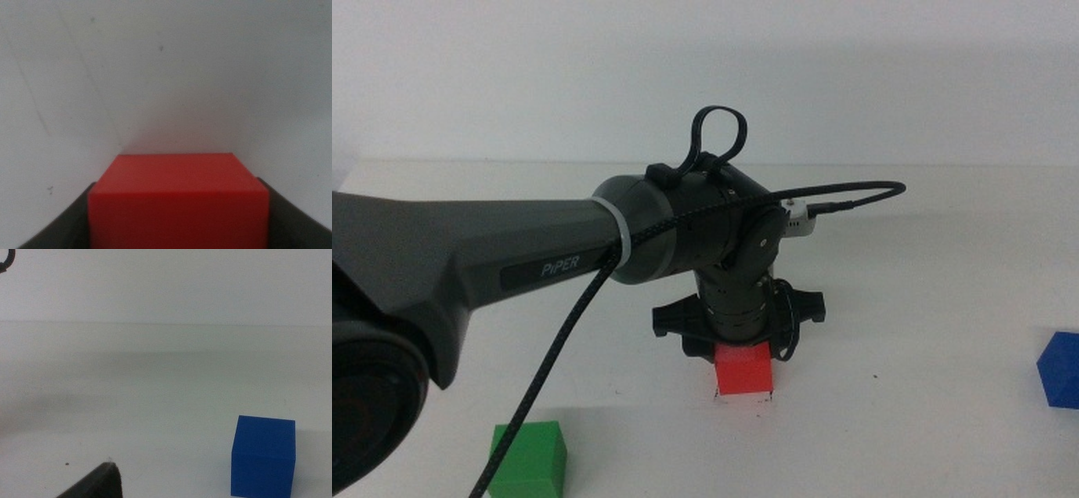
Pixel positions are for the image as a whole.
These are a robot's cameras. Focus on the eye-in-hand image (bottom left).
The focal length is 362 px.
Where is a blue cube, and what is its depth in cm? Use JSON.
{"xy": [263, 460], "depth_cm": 27.8}
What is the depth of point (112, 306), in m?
0.632
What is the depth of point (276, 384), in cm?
47.0
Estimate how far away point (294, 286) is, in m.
0.592
